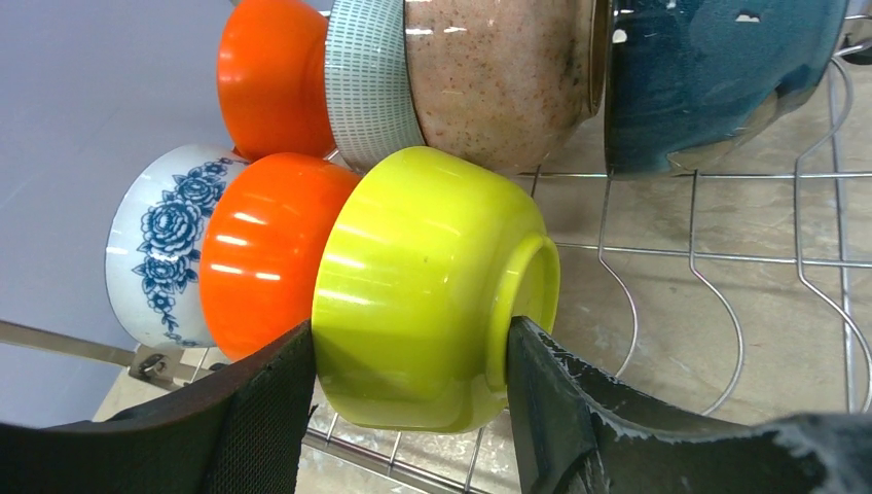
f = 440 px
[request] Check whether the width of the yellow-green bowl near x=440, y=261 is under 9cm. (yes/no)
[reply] yes
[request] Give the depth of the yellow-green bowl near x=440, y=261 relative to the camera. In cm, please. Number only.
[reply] 12.7
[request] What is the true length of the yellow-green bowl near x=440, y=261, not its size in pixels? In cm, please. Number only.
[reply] 9.3
